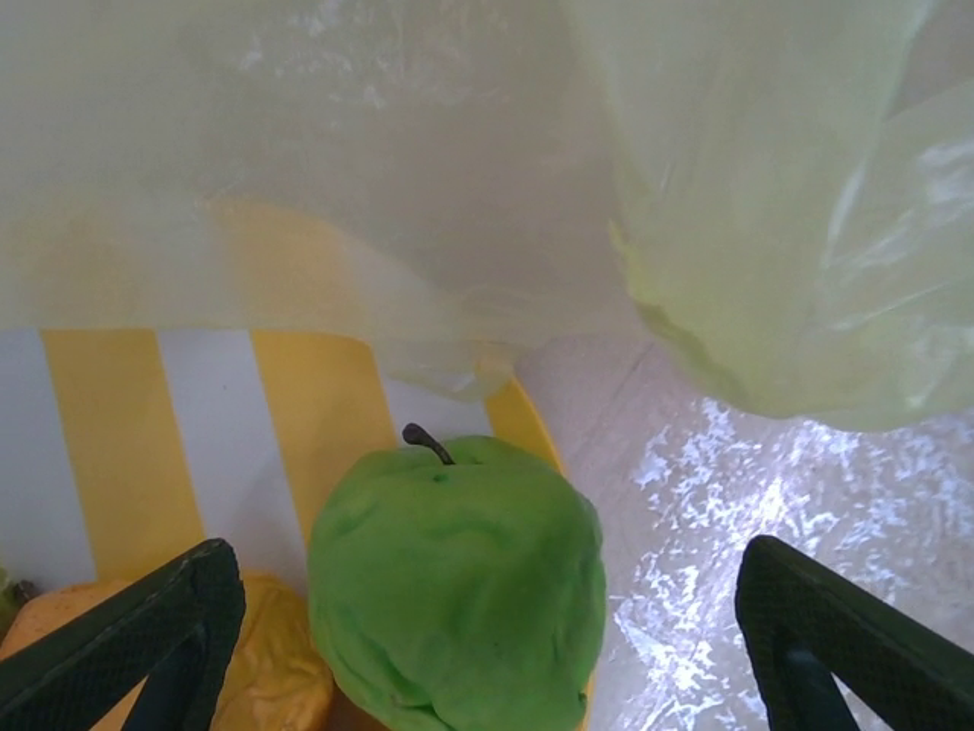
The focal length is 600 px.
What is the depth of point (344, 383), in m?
0.18
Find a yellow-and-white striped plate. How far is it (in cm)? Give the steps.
Position in the image: (122, 442)
Opposite edges: (278, 332), (278, 574)
Apparent size = 574 - 332 = 242 px
True size: about 7.2 cm
Depth = focal length * true size / apparent size = 600 * 7.2 / 242 = 17.9 cm
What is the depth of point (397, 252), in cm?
18.0
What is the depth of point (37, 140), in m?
0.19
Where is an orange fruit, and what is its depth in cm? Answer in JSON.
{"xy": [283, 686], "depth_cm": 13.8}
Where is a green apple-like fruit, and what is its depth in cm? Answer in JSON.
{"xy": [455, 596], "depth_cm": 10.9}
